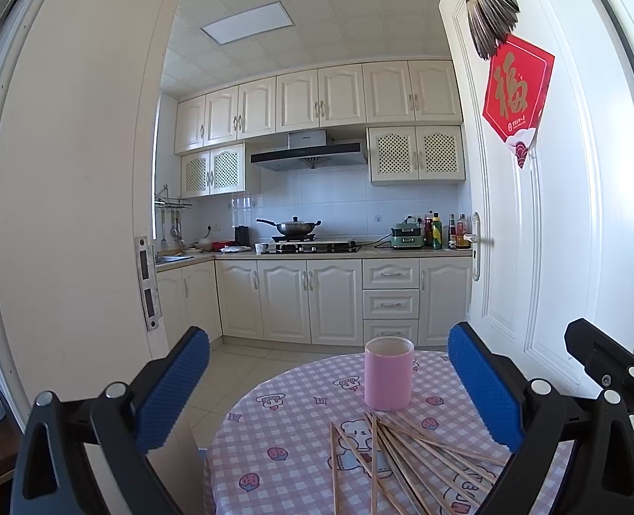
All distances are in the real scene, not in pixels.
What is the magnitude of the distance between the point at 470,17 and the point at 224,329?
263.3cm

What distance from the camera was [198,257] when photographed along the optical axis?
2.24 meters

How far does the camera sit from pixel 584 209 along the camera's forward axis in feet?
1.30

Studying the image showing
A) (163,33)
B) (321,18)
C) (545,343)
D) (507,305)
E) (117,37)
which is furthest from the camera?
(321,18)

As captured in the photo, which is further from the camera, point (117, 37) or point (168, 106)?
point (168, 106)

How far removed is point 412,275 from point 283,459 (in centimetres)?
180.2

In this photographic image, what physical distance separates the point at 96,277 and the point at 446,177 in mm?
2288

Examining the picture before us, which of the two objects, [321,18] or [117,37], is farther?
[321,18]

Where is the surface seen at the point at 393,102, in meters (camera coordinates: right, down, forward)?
(0.578, -1.181, 2.001)

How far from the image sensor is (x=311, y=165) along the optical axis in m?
2.46

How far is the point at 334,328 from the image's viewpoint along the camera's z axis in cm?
218.3

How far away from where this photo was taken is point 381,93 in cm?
201.1

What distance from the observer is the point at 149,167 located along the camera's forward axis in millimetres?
391

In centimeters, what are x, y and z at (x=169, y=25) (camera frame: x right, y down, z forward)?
(-27.5, -41.1, 36.2)

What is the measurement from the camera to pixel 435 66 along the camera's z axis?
6.101 feet

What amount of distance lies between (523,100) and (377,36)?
1632 mm

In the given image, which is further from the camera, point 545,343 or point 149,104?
point 545,343

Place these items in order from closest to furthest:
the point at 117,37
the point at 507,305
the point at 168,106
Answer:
the point at 117,37
the point at 507,305
the point at 168,106

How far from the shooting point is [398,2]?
4.059ft

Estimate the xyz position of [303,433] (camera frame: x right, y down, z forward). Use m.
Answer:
(-0.024, 0.268, 0.394)

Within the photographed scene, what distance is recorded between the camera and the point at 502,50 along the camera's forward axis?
557mm

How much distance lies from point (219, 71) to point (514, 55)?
232.8 centimetres

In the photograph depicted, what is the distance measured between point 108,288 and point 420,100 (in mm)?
2307
